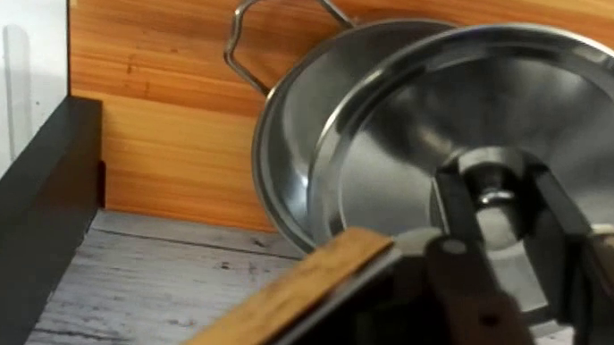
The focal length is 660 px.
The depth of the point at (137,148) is 9.8 inches.
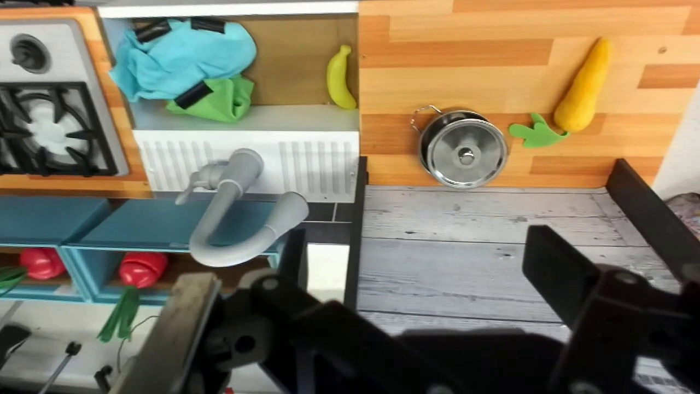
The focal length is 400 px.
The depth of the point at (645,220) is 18.6 inches.
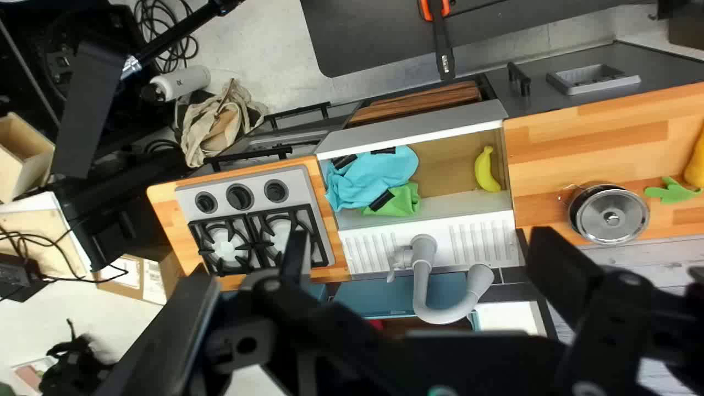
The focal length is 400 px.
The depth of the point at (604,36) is 42.2 inches.
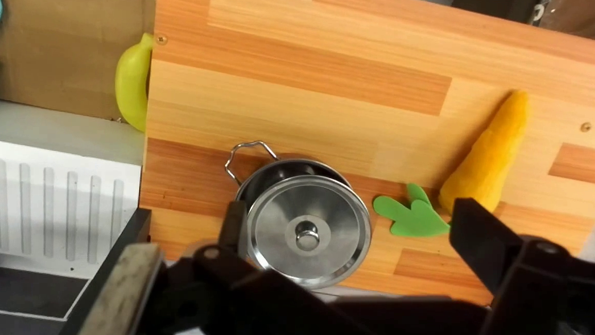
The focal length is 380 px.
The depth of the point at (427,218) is 11.8 inches.
